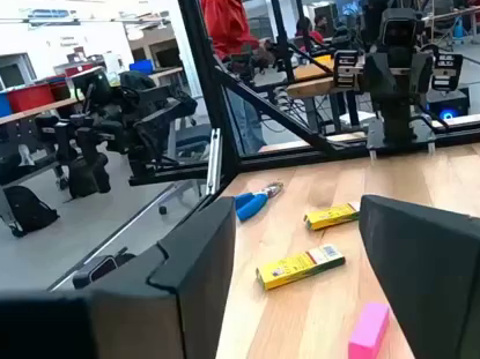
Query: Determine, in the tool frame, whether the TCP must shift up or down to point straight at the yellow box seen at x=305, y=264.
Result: down
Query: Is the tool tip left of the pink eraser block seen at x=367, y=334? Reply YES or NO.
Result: YES
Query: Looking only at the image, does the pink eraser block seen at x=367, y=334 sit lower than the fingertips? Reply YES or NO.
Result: YES
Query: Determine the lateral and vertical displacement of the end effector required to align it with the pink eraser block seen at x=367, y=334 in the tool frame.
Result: right: 7.2 cm, down: 19.7 cm
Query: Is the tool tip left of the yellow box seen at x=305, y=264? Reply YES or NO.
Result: YES
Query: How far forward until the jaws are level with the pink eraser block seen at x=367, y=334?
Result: 14.1 cm
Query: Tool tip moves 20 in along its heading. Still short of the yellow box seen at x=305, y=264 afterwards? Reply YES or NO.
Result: NO
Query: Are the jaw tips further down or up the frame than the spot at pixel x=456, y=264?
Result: up
